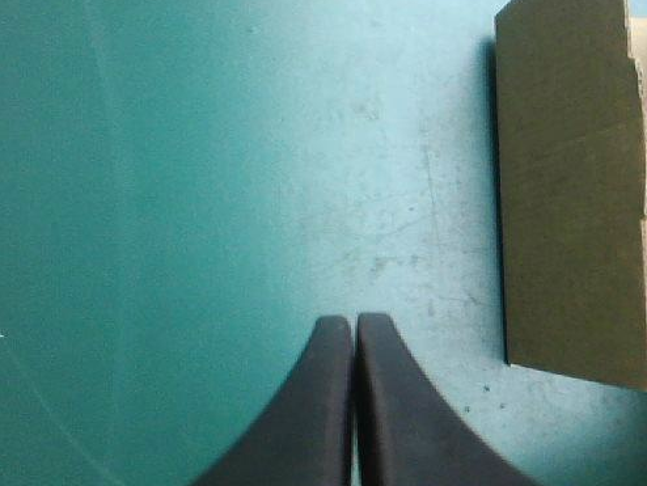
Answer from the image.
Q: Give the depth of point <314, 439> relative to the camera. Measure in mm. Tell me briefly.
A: Measured from the camera, point <314, 439> is 79 mm away.
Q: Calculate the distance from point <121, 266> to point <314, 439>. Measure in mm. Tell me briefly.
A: The distance of point <121, 266> from point <314, 439> is about 261 mm.
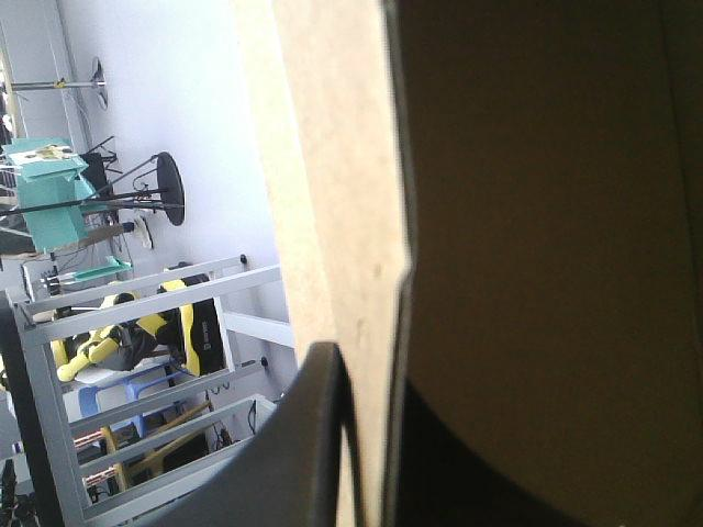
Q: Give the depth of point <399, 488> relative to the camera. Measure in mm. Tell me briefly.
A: Measured from the camera, point <399, 488> is 66 mm away.
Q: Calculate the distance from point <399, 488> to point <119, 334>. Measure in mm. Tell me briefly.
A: The distance of point <399, 488> from point <119, 334> is about 4199 mm.
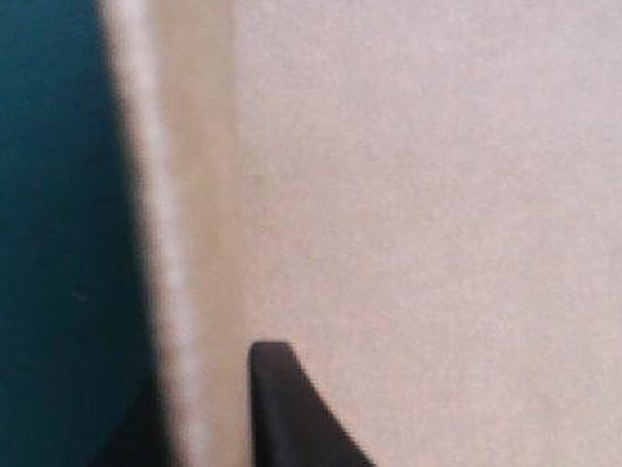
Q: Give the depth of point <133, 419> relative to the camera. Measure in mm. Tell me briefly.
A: Measured from the camera, point <133, 419> is 93 mm away.
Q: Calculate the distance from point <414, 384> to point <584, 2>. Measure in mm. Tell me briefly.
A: The distance of point <414, 384> from point <584, 2> is about 81 mm.
